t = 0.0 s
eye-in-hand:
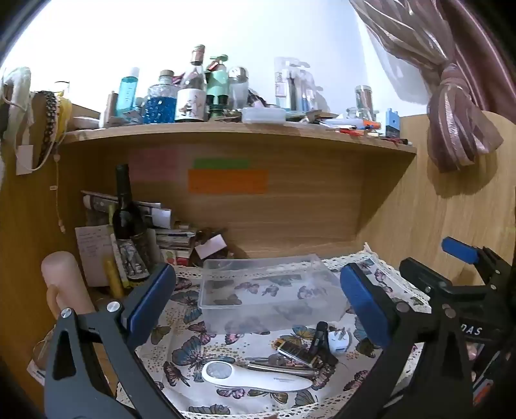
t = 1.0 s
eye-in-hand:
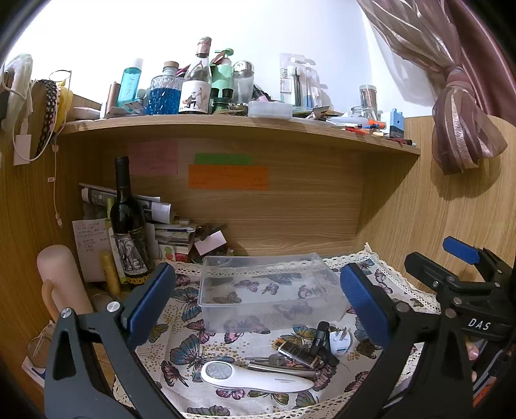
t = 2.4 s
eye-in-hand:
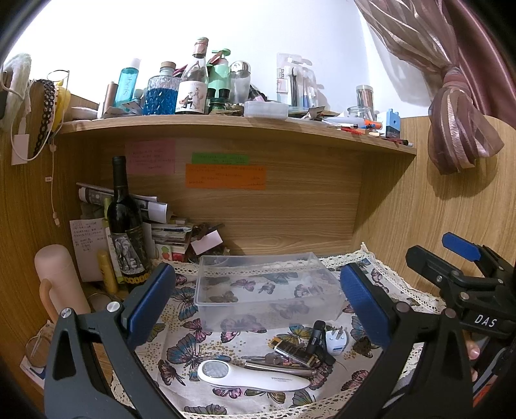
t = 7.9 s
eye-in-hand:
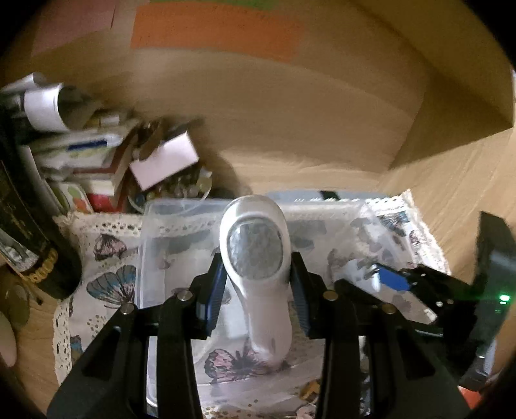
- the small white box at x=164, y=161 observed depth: 186 millimetres.
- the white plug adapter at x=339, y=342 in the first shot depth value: 242 millimetres.
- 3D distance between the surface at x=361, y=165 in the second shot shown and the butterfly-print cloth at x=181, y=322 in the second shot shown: 634 millimetres.
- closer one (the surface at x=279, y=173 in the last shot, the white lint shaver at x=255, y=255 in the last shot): The white lint shaver at x=255, y=255 in the last shot.
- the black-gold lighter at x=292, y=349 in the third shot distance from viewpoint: 247 millimetres.
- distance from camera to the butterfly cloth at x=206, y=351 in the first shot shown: 249 millimetres.
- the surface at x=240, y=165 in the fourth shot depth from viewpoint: 308 millimetres.
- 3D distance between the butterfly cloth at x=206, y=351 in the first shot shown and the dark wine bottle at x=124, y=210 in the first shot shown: 288 millimetres.
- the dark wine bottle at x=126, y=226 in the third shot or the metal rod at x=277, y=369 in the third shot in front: The metal rod.
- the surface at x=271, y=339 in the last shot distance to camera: 90 millimetres.
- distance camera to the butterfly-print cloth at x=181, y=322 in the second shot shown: 296 millimetres.
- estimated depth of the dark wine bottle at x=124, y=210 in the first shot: 308 millimetres.
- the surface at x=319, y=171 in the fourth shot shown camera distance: 362 millimetres.
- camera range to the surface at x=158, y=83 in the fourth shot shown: 183 millimetres.
